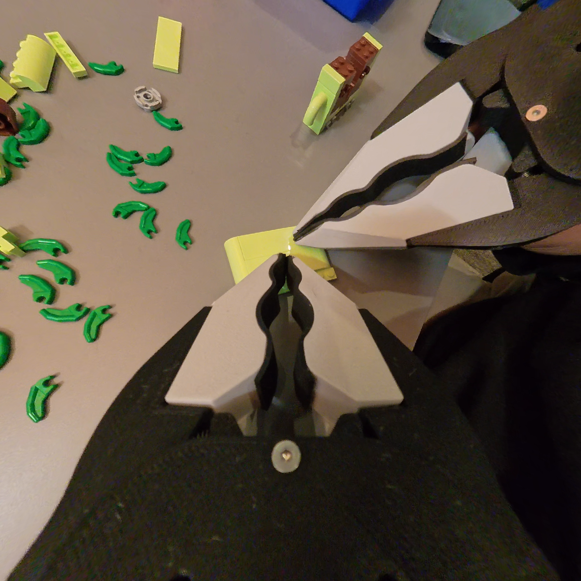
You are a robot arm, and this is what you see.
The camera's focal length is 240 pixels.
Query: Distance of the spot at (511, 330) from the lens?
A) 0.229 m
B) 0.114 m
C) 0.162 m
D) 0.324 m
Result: C
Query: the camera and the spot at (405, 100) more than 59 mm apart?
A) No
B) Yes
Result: B
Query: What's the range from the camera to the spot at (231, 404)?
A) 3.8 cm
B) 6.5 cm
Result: B
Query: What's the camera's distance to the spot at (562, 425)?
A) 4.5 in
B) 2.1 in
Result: A
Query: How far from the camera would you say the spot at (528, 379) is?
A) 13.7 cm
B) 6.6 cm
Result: A
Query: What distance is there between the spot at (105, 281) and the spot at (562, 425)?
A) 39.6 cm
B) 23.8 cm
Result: B
